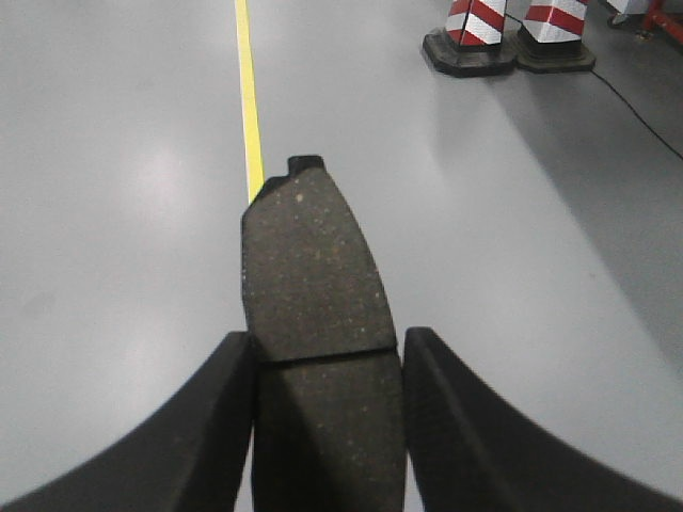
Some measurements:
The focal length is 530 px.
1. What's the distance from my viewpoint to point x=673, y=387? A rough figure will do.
~125 cm
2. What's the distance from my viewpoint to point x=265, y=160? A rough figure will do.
~177 cm
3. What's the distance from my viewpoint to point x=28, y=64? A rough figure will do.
~215 cm
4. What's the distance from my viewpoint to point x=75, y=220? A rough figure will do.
~154 cm
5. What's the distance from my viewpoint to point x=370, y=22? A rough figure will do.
~252 cm
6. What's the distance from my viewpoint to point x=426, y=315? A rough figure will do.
~136 cm
